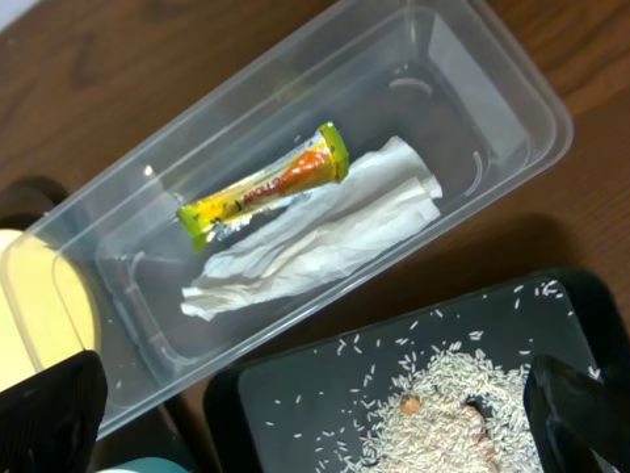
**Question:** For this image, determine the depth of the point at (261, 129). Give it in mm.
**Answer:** It's about 333 millimetres away.

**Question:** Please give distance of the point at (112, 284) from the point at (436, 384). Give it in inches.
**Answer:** About 10.6 inches apart.

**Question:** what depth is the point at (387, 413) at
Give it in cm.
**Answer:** 30.7 centimetres or so.

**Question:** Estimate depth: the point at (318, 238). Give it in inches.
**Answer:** I'd estimate 11.9 inches.

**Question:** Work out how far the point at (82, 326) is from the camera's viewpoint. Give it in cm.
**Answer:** Looks like 33.6 centimetres.

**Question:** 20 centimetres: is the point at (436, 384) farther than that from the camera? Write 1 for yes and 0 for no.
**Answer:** 1

